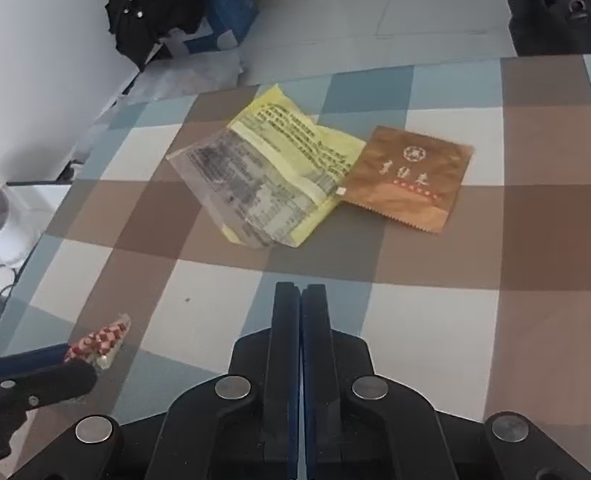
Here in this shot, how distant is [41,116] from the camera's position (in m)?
1.025

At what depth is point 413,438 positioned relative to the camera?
0.220 feet

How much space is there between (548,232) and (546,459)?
17.0cm

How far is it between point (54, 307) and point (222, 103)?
214mm

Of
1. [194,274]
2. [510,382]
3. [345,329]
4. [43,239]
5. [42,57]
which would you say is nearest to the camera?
[510,382]

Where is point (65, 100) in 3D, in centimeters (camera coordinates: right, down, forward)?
(-63.9, -36.7, 108.1)

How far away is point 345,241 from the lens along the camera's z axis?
24.5 cm

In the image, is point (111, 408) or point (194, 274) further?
point (194, 274)

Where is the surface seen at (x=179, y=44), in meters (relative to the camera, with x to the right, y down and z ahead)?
(-0.388, -0.635, 1.345)

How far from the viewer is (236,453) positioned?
7.2 cm

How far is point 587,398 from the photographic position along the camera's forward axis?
15.2 cm

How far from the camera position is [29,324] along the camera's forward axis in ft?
0.968

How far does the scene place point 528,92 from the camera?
250 mm

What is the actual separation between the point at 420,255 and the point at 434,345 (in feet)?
0.162

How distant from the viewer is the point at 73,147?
112.9 cm

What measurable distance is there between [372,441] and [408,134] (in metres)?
0.219

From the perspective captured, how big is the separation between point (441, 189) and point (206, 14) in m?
1.238

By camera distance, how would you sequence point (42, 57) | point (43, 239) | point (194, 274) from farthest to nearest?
1. point (42, 57)
2. point (43, 239)
3. point (194, 274)

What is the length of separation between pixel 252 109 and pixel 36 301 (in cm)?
22.6

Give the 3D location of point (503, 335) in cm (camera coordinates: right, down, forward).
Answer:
(9.3, 4.5, 18.4)

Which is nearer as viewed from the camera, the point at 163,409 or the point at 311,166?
the point at 163,409

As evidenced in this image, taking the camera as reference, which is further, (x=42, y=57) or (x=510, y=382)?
(x=42, y=57)

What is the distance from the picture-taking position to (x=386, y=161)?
0.829ft
